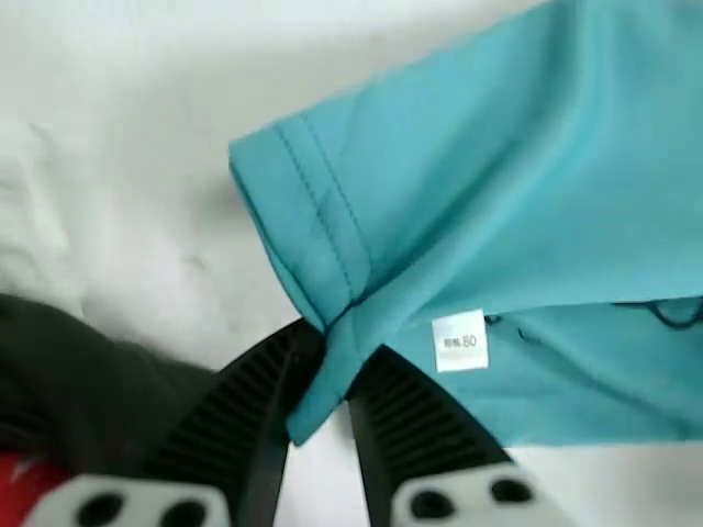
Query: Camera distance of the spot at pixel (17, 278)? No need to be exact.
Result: 0.20 meters
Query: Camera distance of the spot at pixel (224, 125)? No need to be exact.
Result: 0.18 meters
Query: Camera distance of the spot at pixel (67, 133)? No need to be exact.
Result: 0.18 meters
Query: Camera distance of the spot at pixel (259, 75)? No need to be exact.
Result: 0.17 meters
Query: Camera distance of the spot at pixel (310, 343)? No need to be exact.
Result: 0.12 meters
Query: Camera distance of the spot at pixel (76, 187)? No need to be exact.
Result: 0.19 meters
